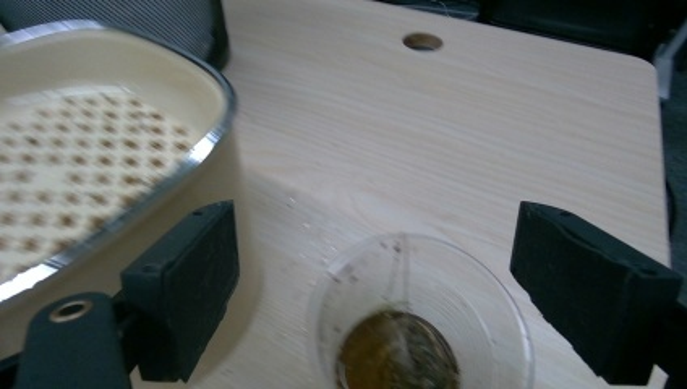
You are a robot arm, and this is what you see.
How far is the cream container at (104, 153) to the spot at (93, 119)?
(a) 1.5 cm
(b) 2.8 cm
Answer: b
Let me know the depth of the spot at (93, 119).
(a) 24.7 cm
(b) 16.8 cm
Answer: b
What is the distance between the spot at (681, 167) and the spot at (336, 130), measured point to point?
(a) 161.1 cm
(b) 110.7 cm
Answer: b
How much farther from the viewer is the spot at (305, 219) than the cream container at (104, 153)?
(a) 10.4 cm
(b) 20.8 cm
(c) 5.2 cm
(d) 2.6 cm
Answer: a
